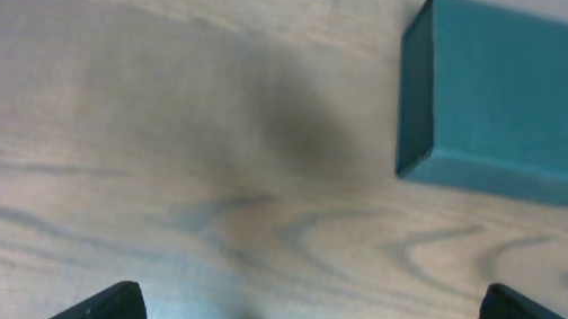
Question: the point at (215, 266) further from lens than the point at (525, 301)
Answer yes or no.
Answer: yes

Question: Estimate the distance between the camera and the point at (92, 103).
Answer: 37.0 centimeters

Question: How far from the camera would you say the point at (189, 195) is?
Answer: 35.0 centimeters

